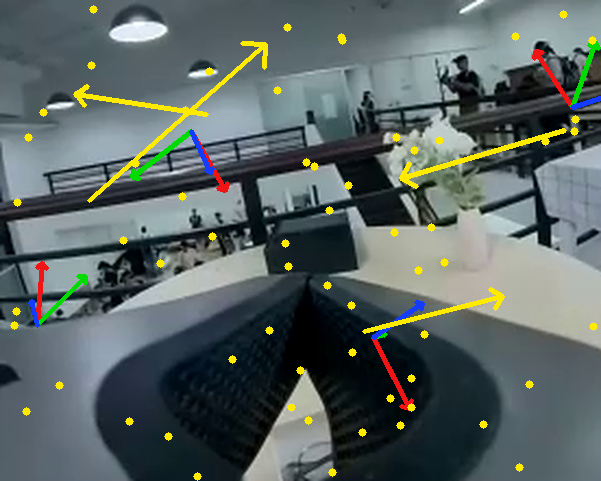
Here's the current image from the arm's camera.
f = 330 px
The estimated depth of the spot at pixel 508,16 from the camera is 4.38 meters.
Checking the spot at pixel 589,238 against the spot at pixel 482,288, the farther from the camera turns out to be the spot at pixel 589,238.
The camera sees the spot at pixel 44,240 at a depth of 5.95 meters.
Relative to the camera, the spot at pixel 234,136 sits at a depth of 5.61 meters.
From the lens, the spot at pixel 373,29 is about 4.99 meters away.
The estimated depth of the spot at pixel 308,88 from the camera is 5.52 meters.
